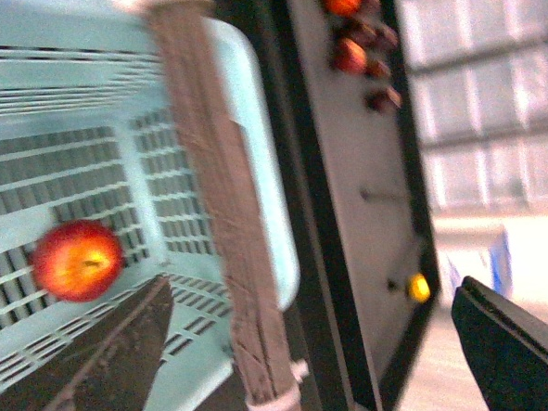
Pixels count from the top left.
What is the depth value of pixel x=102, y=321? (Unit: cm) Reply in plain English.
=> Pixel x=102, y=321 is at a depth of 7.8 centimeters.
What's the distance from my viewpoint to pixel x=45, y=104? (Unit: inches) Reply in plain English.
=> Measured from the camera, pixel x=45, y=104 is 14.2 inches away.
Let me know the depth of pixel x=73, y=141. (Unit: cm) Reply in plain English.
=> The distance from the camera to pixel x=73, y=141 is 40.7 centimeters.
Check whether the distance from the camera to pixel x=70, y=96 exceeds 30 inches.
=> Nope.
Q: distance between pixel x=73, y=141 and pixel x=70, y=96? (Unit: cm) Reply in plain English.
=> The segment joining pixel x=73, y=141 and pixel x=70, y=96 has a length of 5.9 centimeters.
